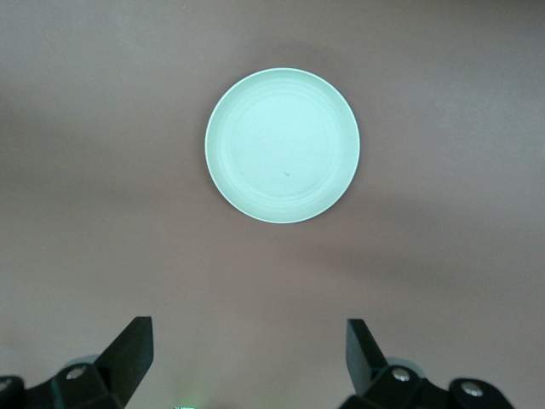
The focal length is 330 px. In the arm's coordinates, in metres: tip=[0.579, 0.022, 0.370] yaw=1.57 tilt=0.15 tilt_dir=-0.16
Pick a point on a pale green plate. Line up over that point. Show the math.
Pale green plate: pixel (282, 145)
Going straight down, the gripper lands at: (270, 183)
Offset right in the picture ~ 0.019 m
Offset up in the picture ~ 0.058 m
Picture right, in the arm's axes = (cos(yaw), sin(yaw)) = (cos(1.57), sin(1.57)) = (0.001, 1.000)
Picture up, in the arm's axes = (-sin(yaw), cos(yaw)) = (-1.000, 0.001)
Move = offset right * picture right + offset up * picture up = 0.019 * (0.001, 1.000) + 0.058 * (-1.000, 0.001) = (-0.058, 0.019) m
Target = tip + move = (0.579, 0.022) + (-0.058, 0.019) = (0.521, 0.041) m
Distance to move = sqrt((-0.058)**2 + 0.019**2) = 0.061 m
Already lined up (within 0.02 m)? 0.061 >= 0.02, so no
